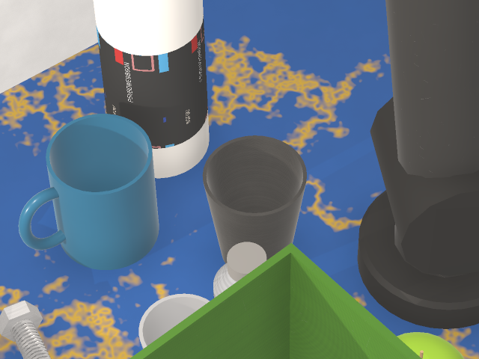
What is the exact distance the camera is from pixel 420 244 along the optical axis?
126.0cm

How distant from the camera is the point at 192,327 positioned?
45.16 inches

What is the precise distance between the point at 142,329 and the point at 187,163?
23.2cm

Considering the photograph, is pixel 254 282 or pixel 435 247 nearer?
pixel 254 282

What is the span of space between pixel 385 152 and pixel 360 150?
0.171 m

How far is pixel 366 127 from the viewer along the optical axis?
147.8 cm

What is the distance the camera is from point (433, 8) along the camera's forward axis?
109.1 cm

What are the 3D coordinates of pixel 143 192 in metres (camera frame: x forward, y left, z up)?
(1.332, 0.077, -0.011)

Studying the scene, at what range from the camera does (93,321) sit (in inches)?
53.16

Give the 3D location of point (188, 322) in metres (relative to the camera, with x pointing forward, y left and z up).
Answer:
(1.143, 0.035, -0.099)

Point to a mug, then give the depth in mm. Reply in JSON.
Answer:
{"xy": [103, 215], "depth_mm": 1326}

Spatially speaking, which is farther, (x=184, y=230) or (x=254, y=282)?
(x=184, y=230)

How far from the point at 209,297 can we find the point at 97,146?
158 mm

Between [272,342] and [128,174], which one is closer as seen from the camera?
[272,342]

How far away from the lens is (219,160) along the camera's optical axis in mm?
1340

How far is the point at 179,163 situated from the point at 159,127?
2.14 inches

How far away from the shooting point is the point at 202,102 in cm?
140.9

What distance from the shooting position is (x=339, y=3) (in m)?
1.577
